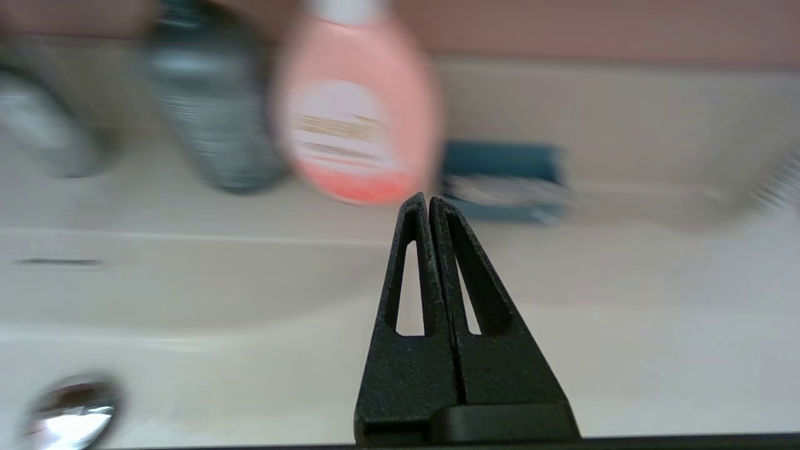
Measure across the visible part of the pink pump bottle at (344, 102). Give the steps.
True size ≈ 10.5 cm
Endpoints: (279, 102), (440, 102)
Size in the image = 440 - 279 = 161 px
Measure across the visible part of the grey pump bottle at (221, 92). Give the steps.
True size ≈ 6.7 cm
Endpoints: (161, 106), (263, 84)
Size in the image = √((263 - 161)² + (106 - 84)²) = 104 px
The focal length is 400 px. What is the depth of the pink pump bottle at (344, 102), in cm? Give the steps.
Distance from the camera = focal length · true size / size in the image = 400 · 10.5 / 161 = 26.1 cm
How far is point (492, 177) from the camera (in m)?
0.361
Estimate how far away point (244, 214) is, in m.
0.310
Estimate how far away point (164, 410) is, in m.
0.338
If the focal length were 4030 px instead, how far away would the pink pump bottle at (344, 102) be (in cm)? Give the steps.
Distance from the camera = focal length · true size / size in the image = 4030 · 10.5 / 161 = 262.8 cm
